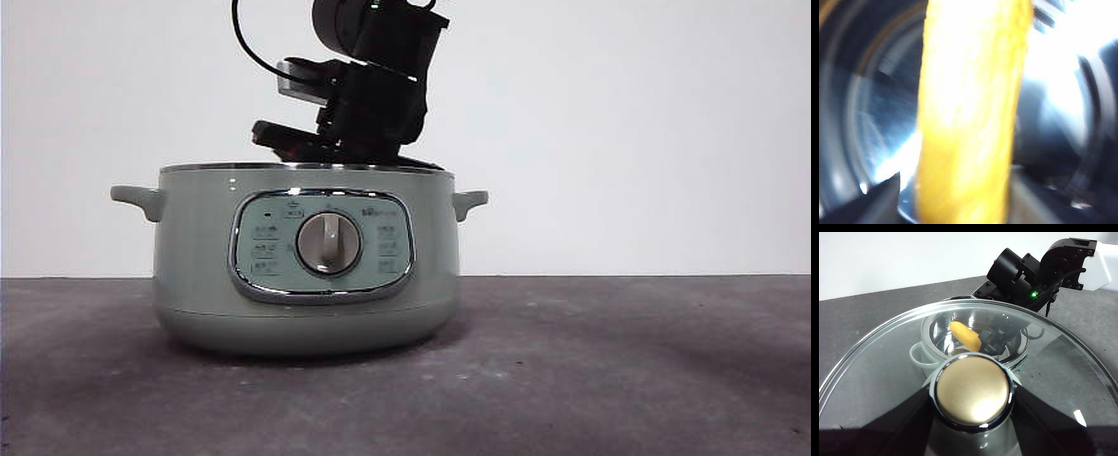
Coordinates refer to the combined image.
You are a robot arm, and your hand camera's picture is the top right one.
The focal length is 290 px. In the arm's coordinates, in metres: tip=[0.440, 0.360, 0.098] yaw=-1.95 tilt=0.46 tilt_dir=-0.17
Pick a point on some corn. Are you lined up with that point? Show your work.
Corn: at (971, 100)
Where the gripper would land: (962, 186)
Error right in the image ≈ 0.005 m
Error up in the image ≈ 0.034 m
Image right, in the arm's axes = (cos(yaw), sin(yaw)) = (cos(-1.95), sin(-1.95)) = (-0.370, -0.929)
Image up, in the arm's axes = (-sin(yaw), cos(yaw)) = (0.929, -0.370)
Move = error right × image right + error up × image up = 0.005 × (-0.370, -0.929) + 0.034 × (0.929, -0.370) = (0.030, -0.017) m
Goal = tip + move = (0.440, 0.360) + (0.030, -0.017) = (0.470, 0.343) m
Distance to move = √(0.030² + (-0.017)²) = 0.034 m
Lined up (within 0.02 m)? 0.034 ≥ 0.02, so no
